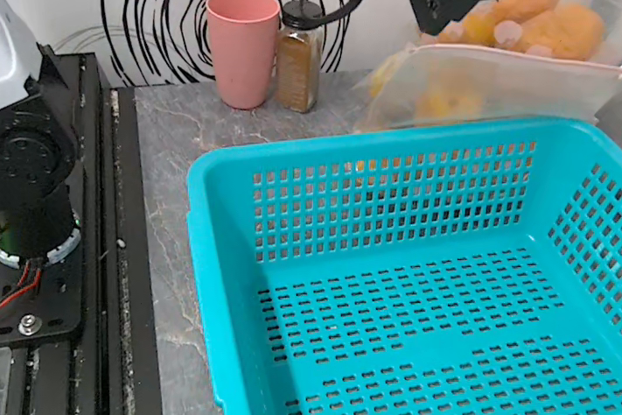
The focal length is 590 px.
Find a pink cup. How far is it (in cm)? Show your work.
Pixel: (242, 26)
Endpoints: (209, 49), (275, 49)
Size in the image = 275 - 209 = 66 px
Real size: about 7.1 cm
Depth = focal length * real size / size in the image = 590 * 7.1 / 66 = 63.5 cm
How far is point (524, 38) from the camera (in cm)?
54.5
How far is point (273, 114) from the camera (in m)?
0.68
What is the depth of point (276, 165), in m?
0.45
